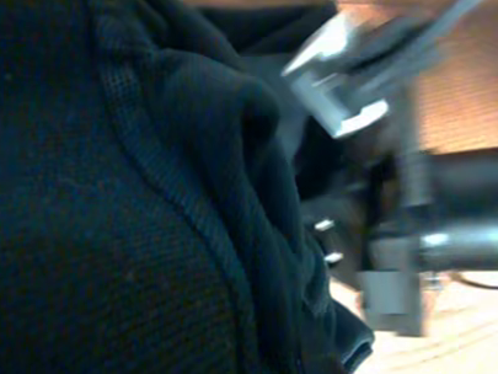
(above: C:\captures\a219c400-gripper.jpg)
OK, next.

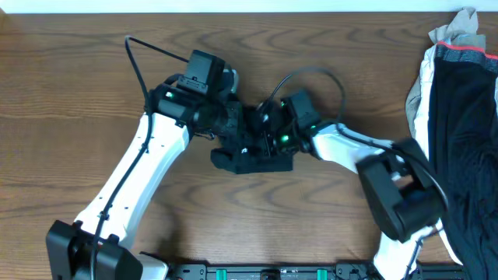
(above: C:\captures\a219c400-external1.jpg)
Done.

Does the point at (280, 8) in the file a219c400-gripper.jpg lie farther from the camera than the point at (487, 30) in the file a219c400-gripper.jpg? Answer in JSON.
{"answer": false}

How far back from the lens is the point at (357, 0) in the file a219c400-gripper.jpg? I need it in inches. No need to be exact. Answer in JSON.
{"answer_in": 11}

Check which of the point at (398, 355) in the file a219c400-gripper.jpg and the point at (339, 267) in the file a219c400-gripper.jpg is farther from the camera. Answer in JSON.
{"answer": "point at (398, 355) in the file a219c400-gripper.jpg"}

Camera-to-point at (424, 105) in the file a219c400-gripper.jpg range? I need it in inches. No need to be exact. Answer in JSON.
{"answer_in": 12}

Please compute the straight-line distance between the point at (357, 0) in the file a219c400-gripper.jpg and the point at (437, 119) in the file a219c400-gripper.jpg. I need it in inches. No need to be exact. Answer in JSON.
{"answer_in": 4}

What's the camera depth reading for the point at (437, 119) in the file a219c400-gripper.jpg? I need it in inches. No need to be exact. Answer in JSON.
{"answer_in": 12}

